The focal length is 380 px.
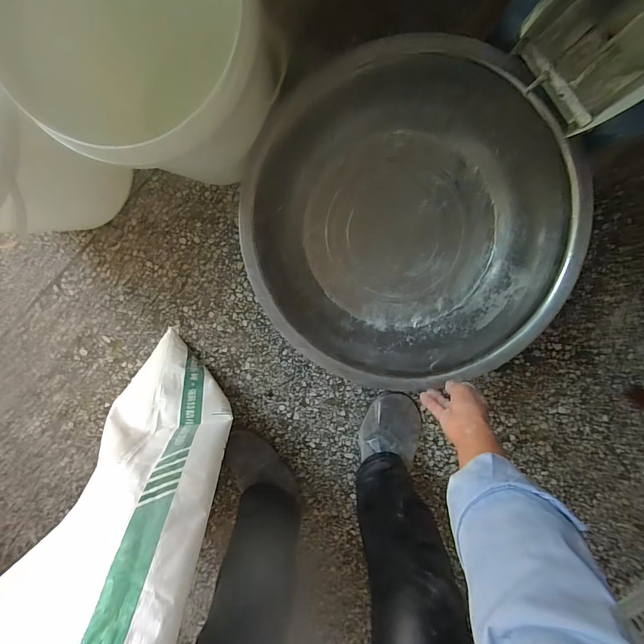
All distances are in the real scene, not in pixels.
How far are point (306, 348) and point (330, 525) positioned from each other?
53.4cm

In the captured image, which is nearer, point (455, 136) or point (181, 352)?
point (455, 136)

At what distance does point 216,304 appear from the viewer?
0.839 meters

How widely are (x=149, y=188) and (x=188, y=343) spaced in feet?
1.116

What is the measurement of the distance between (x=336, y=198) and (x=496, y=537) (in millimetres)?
636

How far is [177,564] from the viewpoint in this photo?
41.8cm

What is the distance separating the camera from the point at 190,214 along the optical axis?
0.801 metres

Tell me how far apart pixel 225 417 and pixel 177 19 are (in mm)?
792

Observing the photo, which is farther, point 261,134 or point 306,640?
point 306,640

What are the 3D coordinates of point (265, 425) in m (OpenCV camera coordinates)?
(-0.135, 0.245, 0.894)

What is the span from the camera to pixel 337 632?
1001 millimetres

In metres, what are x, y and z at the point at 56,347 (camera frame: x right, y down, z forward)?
(-0.623, 0.060, 0.885)

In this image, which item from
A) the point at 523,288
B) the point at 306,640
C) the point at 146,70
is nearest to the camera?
the point at 523,288

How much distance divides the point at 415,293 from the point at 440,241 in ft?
0.389

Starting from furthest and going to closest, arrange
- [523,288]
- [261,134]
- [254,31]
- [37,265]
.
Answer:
1. [37,265]
2. [523,288]
3. [261,134]
4. [254,31]

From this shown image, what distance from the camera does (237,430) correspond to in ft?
2.911

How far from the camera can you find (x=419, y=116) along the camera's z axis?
69.8 centimetres

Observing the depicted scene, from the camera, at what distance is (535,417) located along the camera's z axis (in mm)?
850

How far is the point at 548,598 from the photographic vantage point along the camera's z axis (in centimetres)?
25.9

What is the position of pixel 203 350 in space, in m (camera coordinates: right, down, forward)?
(-0.270, 0.065, 0.862)

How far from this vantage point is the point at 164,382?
781mm

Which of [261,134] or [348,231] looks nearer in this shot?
[261,134]

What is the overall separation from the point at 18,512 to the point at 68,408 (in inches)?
13.44
